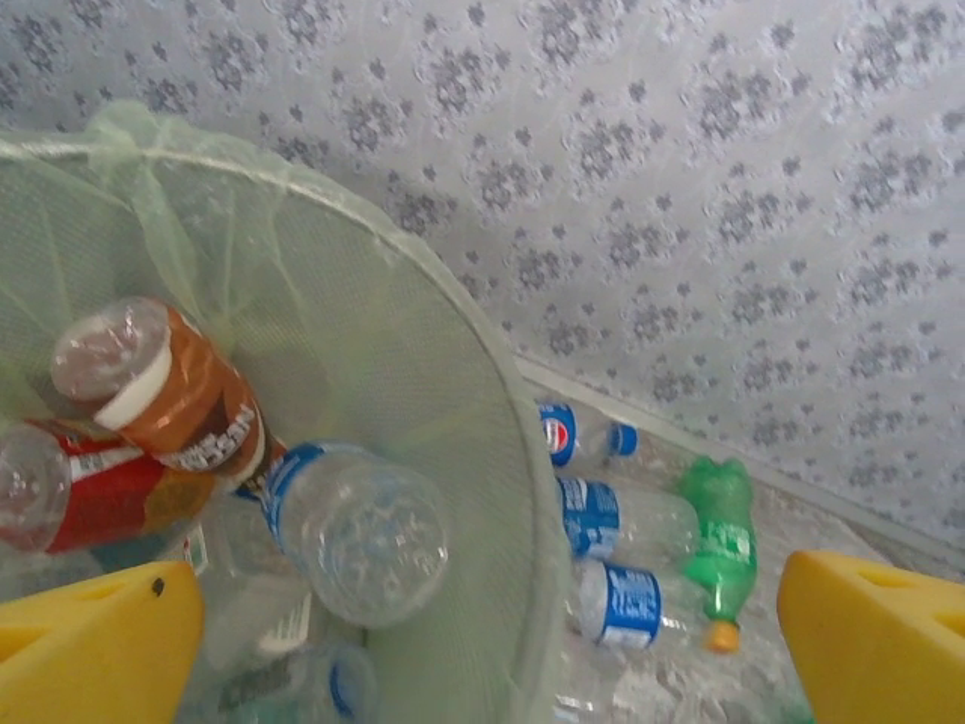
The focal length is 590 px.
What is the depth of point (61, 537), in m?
0.27
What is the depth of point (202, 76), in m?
0.47
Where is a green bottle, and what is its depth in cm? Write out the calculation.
Position in the image: (718, 490)
Opposite edges: (713, 462), (727, 652)
Span in pixels = √((727 - 713)² + (652 - 462)²) = 191 px
Real span ≈ 15.4 cm
Depth = focal length · real span / span in pixels = 590 · 15.4 / 191 = 47.6 cm
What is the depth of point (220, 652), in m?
0.31
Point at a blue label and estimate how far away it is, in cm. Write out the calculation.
Position in the image: (591, 509)
Opposite edges: (586, 481), (596, 557)
Span in pixels = √((596 - 586)² + (557 - 481)²) = 77 px
Real span ≈ 5.7 cm
Depth = focal length · real span / span in pixels = 590 · 5.7 / 77 = 43.7 cm
